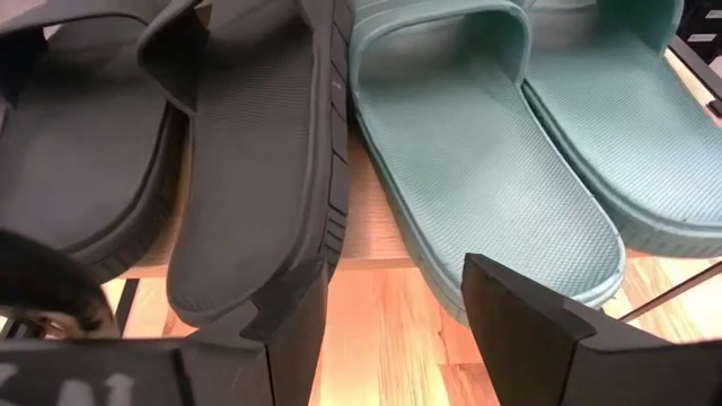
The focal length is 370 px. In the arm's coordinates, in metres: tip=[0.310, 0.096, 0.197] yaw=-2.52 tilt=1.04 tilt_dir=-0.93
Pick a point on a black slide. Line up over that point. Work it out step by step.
Black slide: at (94, 128)
Going straight down, the gripper lands at: (393, 313)
Gap right in the picture: about -0.149 m
Gap up in the picture: about 0.094 m
Picture right, in the arm's axes = (cos(yaw), sin(yaw)) = (cos(-2.52), sin(-2.52)) = (-0.813, -0.582)
Picture up, in the arm's axes = (-sin(yaw), cos(yaw)) = (0.582, -0.813)
Move = gap right * picture right + gap up * picture up = -0.149 * (-0.813, -0.582) + 0.094 * (0.582, -0.813) = (0.176, 0.010) m
Target = tip + move = (0.310, 0.096) + (0.176, 0.010) = (0.486, 0.106) m
Distance to move = sqrt(0.176^2 + 0.010^2) = 0.176 m
Lined up to begin with (within 0.02 m)? 0.176 >= 0.02, so no
